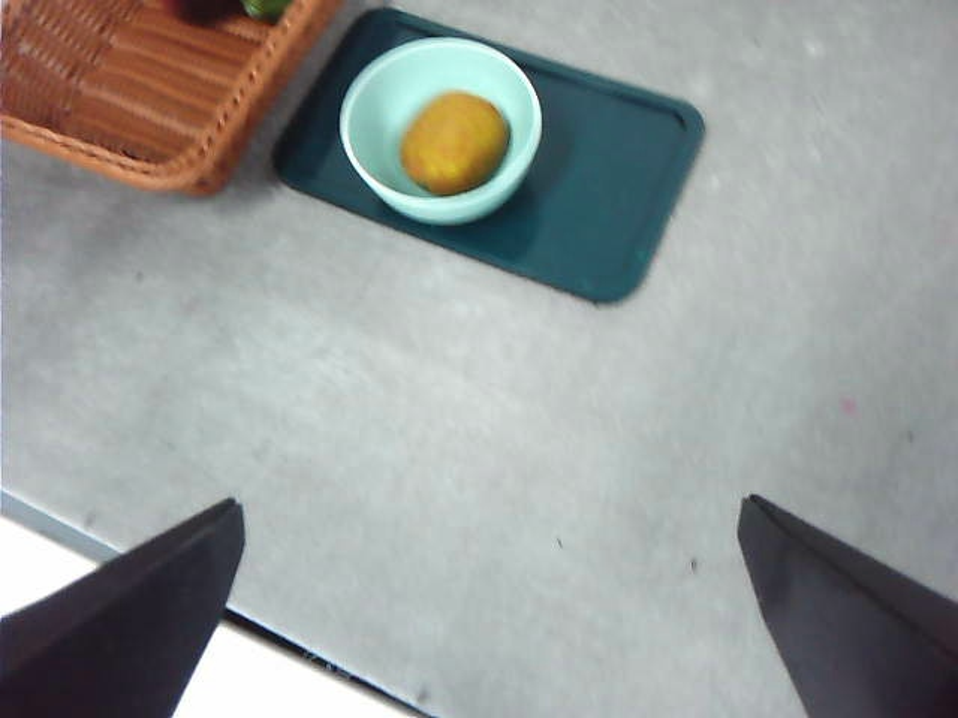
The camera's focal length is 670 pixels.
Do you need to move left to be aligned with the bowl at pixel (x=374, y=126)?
Yes.

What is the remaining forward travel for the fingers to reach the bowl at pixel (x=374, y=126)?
34.9 cm.

